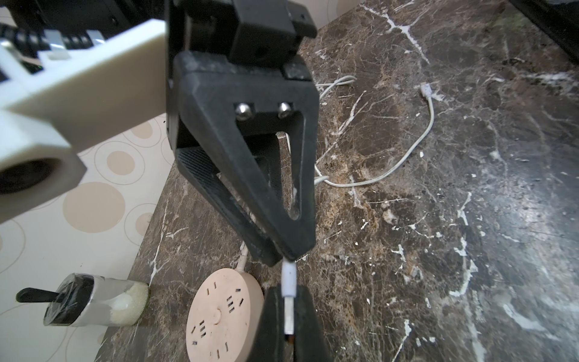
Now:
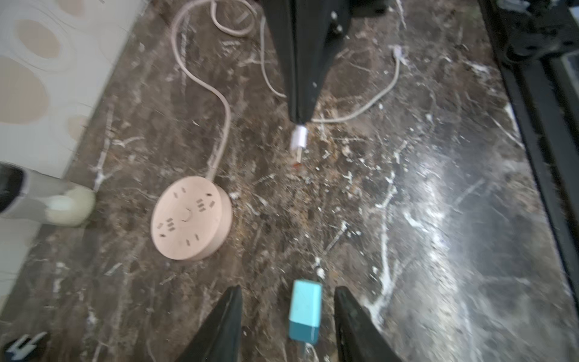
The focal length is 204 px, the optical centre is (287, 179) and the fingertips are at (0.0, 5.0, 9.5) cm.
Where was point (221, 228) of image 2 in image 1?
[249, 335]
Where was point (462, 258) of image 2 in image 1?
out of view
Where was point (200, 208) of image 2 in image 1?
[230, 308]
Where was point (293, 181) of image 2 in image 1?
[329, 263]
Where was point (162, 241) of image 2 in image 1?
[194, 351]
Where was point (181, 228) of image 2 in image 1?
[212, 334]
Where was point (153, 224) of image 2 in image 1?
[188, 328]
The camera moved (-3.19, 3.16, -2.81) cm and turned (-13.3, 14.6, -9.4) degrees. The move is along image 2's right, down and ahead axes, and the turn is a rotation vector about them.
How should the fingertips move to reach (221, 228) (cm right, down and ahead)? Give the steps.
Same point in image 1: (249, 335)
Lens distortion: small, but non-square pixels can throw off triangulation
Depth by eye: about 25.3 cm
Right of the camera: about -8.1 cm
Down from the camera: about 5.7 cm
Offset = (right, down, depth) - fingertips = (-8.1, 5.7, 25.3) - (0.0, 5.0, 9.5) = (-8.1, 0.7, 15.8) cm
Between the fingers? no
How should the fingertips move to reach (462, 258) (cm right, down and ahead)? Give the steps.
Same point in image 1: out of view, so can't triangulate
Depth by eye: about 20.4 cm
Right of the camera: about 17.6 cm
Down from the camera: about 7.5 cm
Offset = (right, down, depth) - fingertips = (17.6, 7.5, 20.4) - (0.0, 5.0, 9.5) = (17.6, 2.5, 10.9) cm
Between the fingers? no
